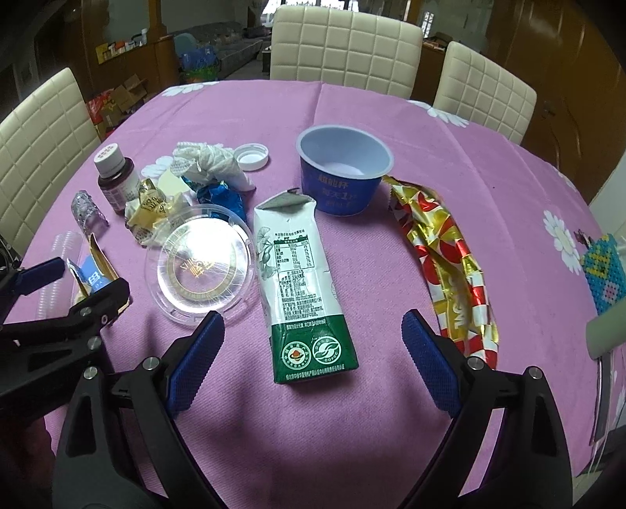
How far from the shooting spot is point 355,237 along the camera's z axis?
20.6 centimetres

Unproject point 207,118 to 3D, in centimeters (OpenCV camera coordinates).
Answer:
(-16.5, -21.0, 31.3)

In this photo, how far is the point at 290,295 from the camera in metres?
0.116

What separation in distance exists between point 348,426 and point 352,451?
1.9 centimetres

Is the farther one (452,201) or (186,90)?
(186,90)

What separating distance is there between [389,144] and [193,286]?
298 millimetres

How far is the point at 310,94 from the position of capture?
387mm

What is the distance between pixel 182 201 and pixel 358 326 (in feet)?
0.569

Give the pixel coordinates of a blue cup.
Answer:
(344,168)

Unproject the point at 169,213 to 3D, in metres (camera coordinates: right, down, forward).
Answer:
(-0.120, -0.032, 0.176)

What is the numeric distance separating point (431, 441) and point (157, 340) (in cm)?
21.0

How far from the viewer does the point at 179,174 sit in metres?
0.157

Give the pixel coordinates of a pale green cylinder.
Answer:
[607,329]

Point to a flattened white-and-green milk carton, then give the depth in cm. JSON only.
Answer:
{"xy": [301, 290], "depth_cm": 11.8}

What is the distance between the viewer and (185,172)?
15.9 cm

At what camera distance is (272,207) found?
0.479 ft

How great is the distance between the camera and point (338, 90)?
41.7cm

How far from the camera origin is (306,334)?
10.7 centimetres

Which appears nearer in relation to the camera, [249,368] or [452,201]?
[249,368]

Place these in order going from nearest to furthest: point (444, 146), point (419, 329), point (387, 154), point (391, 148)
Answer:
point (419, 329) < point (387, 154) < point (391, 148) < point (444, 146)

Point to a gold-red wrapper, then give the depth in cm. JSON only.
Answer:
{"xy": [450, 259], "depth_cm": 15.4}

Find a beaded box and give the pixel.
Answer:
[603,270]
